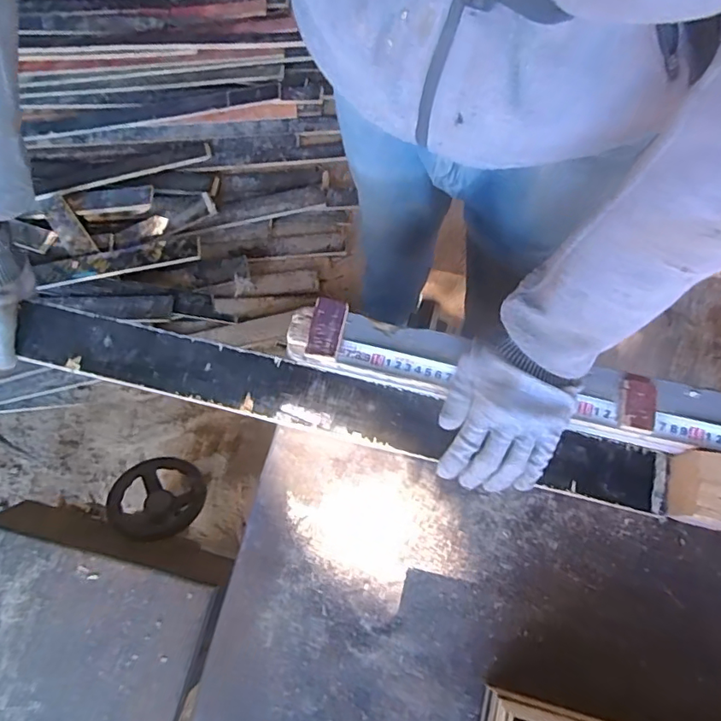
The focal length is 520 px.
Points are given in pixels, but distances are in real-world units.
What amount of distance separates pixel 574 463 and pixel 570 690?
20.0cm

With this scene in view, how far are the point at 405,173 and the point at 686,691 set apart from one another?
582 millimetres

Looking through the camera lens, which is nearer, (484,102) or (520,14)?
(520,14)

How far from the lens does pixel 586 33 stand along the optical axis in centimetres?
35.3

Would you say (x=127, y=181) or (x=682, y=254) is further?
(x=127, y=181)

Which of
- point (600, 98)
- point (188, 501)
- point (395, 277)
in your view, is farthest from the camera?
point (395, 277)

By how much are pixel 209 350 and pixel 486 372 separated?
28.3cm

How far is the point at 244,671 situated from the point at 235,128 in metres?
1.45

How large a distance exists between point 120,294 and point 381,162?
95.9 cm

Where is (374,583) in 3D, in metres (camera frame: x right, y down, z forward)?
(0.014, 0.216, 0.503)

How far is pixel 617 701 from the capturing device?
1.512 feet

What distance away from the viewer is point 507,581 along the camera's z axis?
0.50 m

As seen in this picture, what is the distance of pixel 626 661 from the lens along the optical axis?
0.48m

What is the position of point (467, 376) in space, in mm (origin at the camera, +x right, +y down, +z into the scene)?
(98, 15, 479)

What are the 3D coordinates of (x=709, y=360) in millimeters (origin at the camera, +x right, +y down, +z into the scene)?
(877, 1, 1310)

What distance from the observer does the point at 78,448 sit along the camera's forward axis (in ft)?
4.29

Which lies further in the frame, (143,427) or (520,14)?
(143,427)

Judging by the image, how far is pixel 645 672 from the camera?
472 millimetres

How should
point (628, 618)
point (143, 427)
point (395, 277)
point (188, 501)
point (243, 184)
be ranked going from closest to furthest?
point (628, 618) < point (188, 501) < point (395, 277) < point (143, 427) < point (243, 184)

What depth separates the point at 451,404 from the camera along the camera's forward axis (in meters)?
0.49

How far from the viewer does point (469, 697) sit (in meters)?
0.47

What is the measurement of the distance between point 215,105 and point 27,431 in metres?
1.06

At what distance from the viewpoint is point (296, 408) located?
52.6 cm
